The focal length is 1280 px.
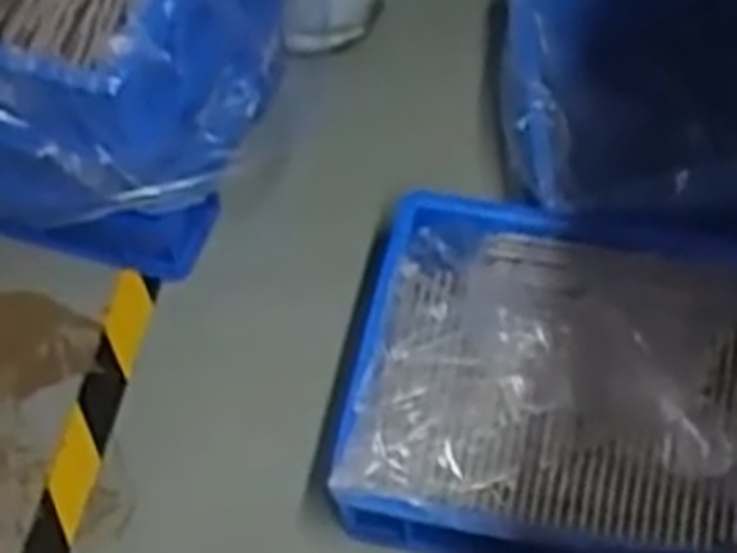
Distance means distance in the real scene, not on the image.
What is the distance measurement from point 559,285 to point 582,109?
0.276m

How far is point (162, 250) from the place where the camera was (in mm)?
1188

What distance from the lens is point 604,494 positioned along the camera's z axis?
3.316 ft

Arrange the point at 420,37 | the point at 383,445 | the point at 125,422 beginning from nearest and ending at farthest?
the point at 383,445 < the point at 125,422 < the point at 420,37

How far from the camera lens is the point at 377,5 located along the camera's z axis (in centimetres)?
126.4

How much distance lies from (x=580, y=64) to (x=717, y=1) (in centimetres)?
14.7

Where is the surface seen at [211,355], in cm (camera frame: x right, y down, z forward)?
(-14.0, 7.1, 115.7)

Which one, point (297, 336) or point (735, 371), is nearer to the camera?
point (735, 371)

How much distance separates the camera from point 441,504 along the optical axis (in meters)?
0.999

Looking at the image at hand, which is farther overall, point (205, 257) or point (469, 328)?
point (205, 257)

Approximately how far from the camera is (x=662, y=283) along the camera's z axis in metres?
1.089

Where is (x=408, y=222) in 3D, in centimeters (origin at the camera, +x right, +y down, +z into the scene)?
(3.5, -4.7, 111.2)

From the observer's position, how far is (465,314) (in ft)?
3.611

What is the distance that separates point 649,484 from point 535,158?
1.048 feet

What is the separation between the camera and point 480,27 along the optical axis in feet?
4.373

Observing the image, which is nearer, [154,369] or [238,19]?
[238,19]

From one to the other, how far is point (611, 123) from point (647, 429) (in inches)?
16.46

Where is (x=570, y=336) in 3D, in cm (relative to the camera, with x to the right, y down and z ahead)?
(16.6, 5.0, 104.2)

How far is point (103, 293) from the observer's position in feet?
4.087

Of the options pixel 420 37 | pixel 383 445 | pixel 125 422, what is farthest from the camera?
pixel 420 37

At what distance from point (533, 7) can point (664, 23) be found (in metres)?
0.139

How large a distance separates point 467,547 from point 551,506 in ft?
0.275

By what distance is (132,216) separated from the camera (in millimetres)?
1068
